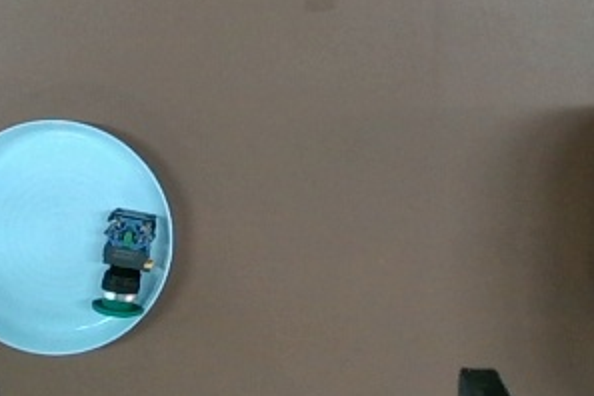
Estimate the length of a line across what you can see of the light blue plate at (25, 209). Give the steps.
Physical size ≈ 18.2 cm
Edge pixels: (55, 121), (55, 353)
Size in pixels = 353 - 121 = 232 px
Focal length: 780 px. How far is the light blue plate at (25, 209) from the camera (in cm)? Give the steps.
Distance from the camera = focal length × physical size / size in pixels = 780 × 18.2 / 232 = 61.2 cm
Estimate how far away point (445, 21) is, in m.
0.611
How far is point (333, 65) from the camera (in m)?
0.612
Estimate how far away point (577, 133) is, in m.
0.612
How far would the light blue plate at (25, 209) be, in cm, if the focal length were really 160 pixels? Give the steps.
Distance from the camera = focal length × physical size / size in pixels = 160 × 18.2 / 232 = 12.6 cm
